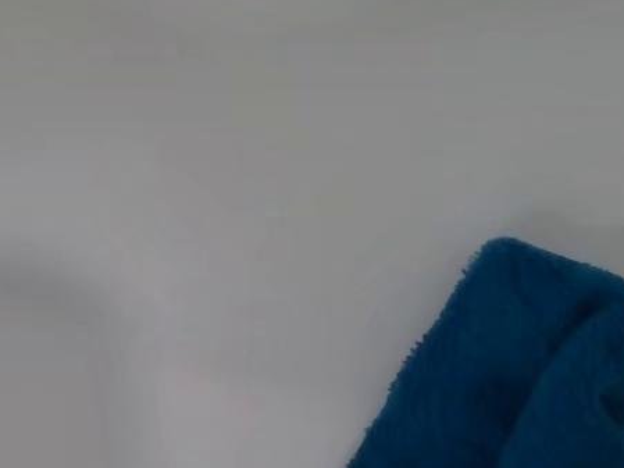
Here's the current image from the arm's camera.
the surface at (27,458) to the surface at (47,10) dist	13.4 cm.
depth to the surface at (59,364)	24.9 cm.
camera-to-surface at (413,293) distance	22.5 cm.
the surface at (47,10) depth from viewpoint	25.2 cm.
